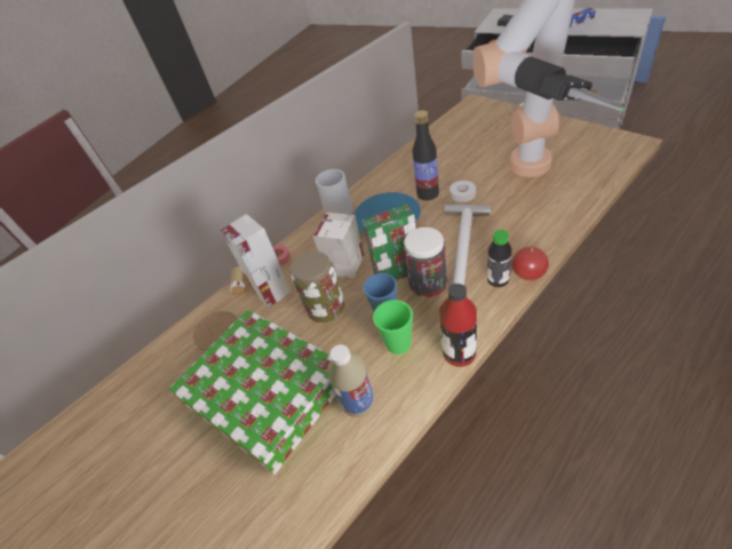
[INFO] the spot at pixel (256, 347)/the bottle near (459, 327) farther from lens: spot at pixel (256, 347)
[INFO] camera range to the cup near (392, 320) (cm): 92
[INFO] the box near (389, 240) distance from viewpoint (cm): 95
